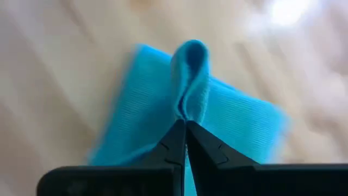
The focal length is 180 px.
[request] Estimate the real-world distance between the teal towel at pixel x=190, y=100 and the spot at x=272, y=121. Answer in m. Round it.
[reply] 0.13 m
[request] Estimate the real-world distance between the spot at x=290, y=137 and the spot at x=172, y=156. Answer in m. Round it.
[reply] 0.21 m
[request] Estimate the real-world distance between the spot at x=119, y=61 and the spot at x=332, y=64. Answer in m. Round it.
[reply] 0.28 m
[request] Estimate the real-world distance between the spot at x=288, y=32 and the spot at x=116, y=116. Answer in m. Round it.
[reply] 0.23 m
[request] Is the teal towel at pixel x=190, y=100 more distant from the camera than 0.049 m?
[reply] yep
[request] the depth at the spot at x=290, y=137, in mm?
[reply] 215 mm
